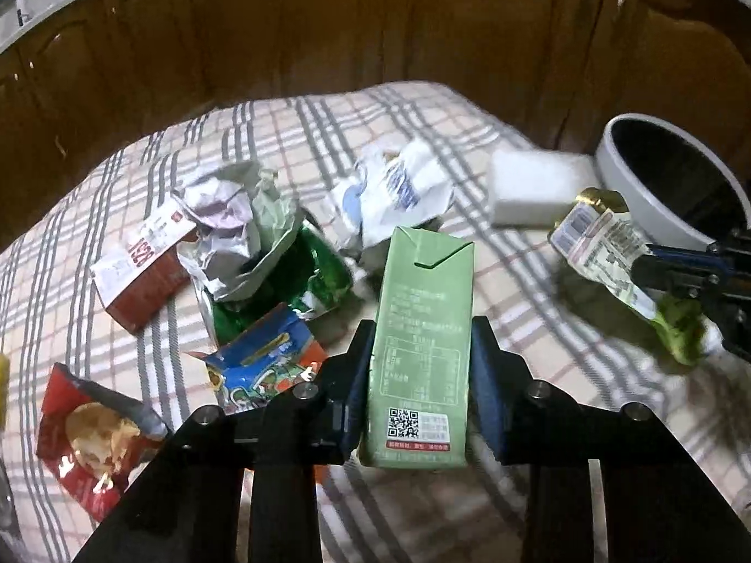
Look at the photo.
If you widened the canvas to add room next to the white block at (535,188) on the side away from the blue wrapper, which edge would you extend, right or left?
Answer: Right
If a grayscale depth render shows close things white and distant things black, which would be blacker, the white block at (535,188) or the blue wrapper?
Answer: The white block
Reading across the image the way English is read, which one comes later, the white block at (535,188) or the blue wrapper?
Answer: The white block
